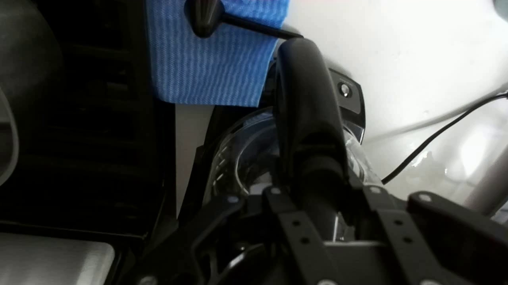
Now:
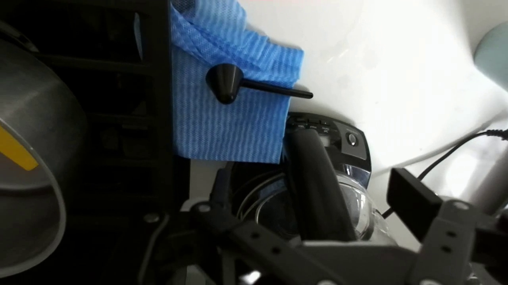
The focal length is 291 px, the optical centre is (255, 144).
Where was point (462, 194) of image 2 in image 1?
[475, 170]
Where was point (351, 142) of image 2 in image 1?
[344, 93]
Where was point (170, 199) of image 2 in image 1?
[152, 147]
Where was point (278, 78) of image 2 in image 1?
[263, 15]
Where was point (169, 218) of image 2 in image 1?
on the gripper
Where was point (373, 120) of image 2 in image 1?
[373, 73]
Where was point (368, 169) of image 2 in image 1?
[362, 126]
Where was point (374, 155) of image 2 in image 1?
[370, 114]
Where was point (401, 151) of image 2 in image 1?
[405, 113]
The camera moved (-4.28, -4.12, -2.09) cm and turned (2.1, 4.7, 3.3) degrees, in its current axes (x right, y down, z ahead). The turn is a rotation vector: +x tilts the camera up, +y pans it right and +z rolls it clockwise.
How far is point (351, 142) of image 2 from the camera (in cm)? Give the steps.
In image 1: (344, 93)
Lens distortion: small
Without the rotation = (344, 93) rotated by (-2.1, -4.7, -3.3) degrees = (315, 101)
Shift in y = 101 - 142 = -41 px
Pixels from centre = 101 - 144 = -43 px
Depth = (focal length · move down - pixels from centre · move ahead) / shift = (291 · (-4.12) - (-43) · (-2.09)) / (-41) = (-1198.92 - 89.87) / (-41) = -1288.79 / (-41) = 31.4 cm
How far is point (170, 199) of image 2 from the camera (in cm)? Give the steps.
In image 1: (152, 147)
Lens distortion: small
Without the rotation = (152, 147) rotated by (-2.1, -4.7, -3.3) degrees = (125, 165)
Shift in x = 125 - 170 = -45 px
Pixels from centre = 125 - 255 = -130 px
Depth = (focal length · move right - pixels from centre · move ahead) / shift = (291 · (-4.28) - (-130) · (-2.09)) / (-45) = (-1245.48 - 271.7) / (-45) = -1517.18 / (-45) = 33.7 cm
